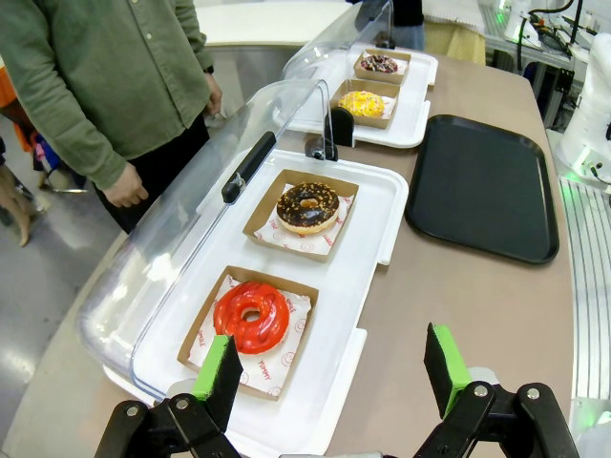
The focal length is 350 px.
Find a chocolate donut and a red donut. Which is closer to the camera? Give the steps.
Chocolate donut: at (308, 207), depth ≈ 51.3 cm
Red donut: at (258, 336), depth ≈ 37.9 cm
Compare the depths: 37.9 < 51.3
Closer to the camera: red donut
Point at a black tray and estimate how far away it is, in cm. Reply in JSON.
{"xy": [480, 195], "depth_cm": 54.2}
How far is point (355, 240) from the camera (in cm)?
49.5
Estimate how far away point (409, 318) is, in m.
0.417
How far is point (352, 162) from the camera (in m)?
0.576
